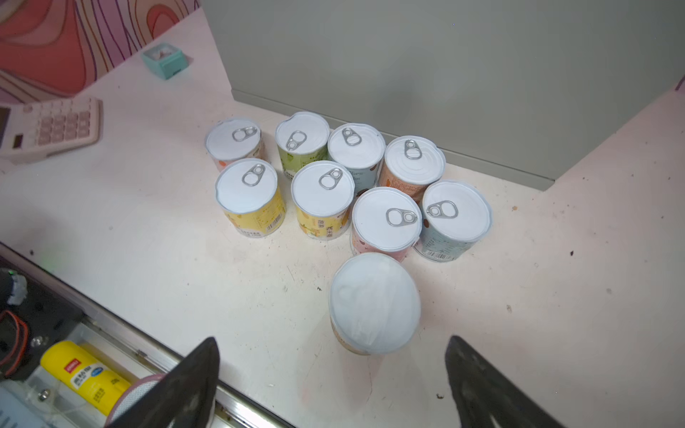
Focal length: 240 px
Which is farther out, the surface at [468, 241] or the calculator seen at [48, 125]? The calculator seen at [48, 125]
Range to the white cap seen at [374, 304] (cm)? 19.6 cm
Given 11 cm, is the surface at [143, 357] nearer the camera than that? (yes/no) No
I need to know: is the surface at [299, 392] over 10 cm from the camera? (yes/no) Yes
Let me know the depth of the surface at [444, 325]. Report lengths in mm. 266 mm
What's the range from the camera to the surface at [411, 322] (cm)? 19.0 cm
